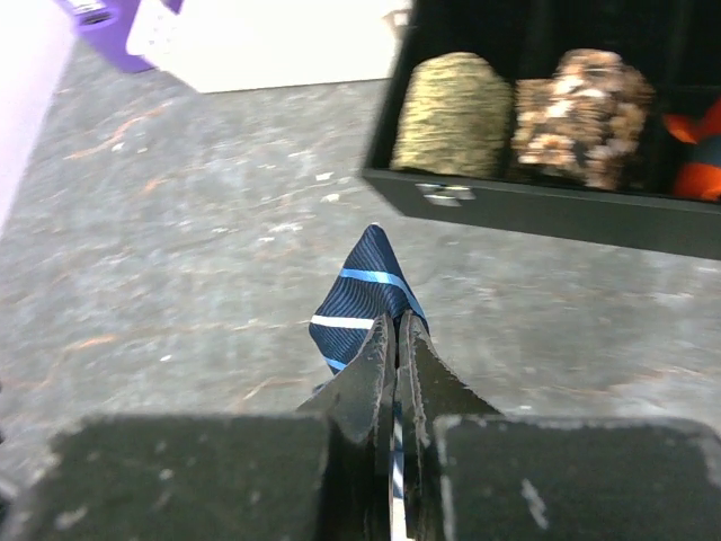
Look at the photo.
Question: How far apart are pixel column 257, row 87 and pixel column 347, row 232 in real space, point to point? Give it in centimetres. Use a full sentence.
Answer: Between pixel column 257, row 87 and pixel column 347, row 232, the distance is 21.0 centimeters.

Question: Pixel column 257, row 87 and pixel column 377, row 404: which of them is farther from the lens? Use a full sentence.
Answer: As for pixel column 257, row 87 and pixel column 377, row 404, the farther away is pixel column 257, row 87.

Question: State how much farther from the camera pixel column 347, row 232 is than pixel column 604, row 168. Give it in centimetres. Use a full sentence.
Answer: With pixel column 604, row 168 set to zero depth, pixel column 347, row 232 sits at 16.5 centimeters.

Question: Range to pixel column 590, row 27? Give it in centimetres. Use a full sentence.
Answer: The camera sees pixel column 590, row 27 at a depth of 33.0 centimeters.

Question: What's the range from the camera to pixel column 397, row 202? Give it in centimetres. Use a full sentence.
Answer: Pixel column 397, row 202 lies at roughly 35.9 centimeters from the camera.

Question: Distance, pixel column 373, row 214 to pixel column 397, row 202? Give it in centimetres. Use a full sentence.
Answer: The estimated distance from pixel column 397, row 202 to pixel column 373, row 214 is 4.9 centimeters.

